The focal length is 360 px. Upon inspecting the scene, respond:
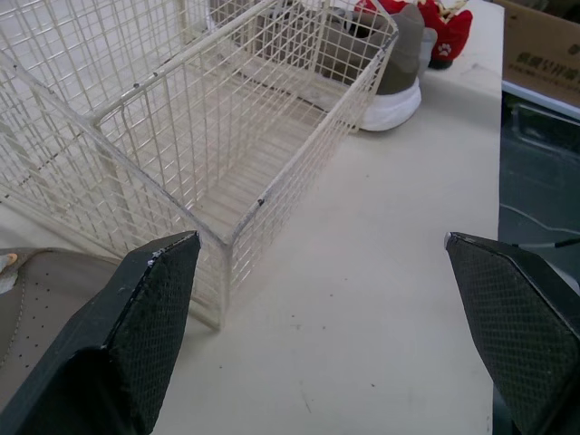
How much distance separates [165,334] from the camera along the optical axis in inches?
2.94

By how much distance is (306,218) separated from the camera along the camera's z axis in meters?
0.29

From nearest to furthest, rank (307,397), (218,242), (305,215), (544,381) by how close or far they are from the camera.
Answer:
(544,381), (218,242), (307,397), (305,215)

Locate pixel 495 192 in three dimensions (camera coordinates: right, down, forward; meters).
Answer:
(0.198, -0.023, 0.345)

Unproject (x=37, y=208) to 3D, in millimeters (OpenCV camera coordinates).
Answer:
(-181, -5, 252)

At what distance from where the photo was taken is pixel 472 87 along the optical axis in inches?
18.13

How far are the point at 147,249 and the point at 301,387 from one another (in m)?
0.17

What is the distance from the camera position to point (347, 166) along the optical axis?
0.33 m

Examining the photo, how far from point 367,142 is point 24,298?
0.30 meters

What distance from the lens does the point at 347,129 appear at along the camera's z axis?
335mm

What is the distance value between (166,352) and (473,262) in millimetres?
74

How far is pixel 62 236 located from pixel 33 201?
3.4 centimetres

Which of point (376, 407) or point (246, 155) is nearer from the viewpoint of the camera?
point (376, 407)

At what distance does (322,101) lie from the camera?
1.236 ft

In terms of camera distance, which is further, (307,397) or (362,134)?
(362,134)

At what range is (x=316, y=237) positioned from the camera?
28.0 centimetres

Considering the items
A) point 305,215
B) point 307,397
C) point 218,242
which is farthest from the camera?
point 305,215

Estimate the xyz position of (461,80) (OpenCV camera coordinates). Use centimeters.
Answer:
(22.4, -17.9, 46.7)

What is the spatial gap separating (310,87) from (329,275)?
0.22 metres

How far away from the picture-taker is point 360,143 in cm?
35.4

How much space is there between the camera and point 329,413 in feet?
0.68

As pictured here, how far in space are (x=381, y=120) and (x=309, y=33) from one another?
0.11 meters

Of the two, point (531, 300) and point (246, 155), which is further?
point (246, 155)
